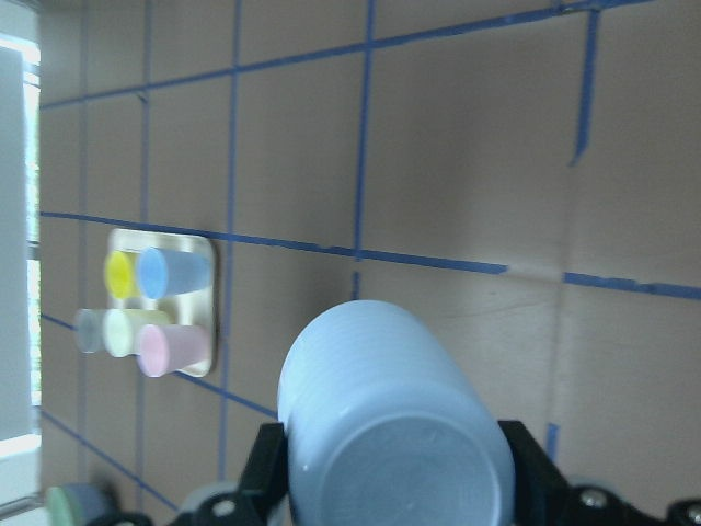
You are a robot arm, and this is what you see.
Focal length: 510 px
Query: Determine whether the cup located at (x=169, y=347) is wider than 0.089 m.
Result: No.
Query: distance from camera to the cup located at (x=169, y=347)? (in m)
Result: 0.717 m.
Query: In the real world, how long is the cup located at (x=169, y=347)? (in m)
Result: 0.100 m.
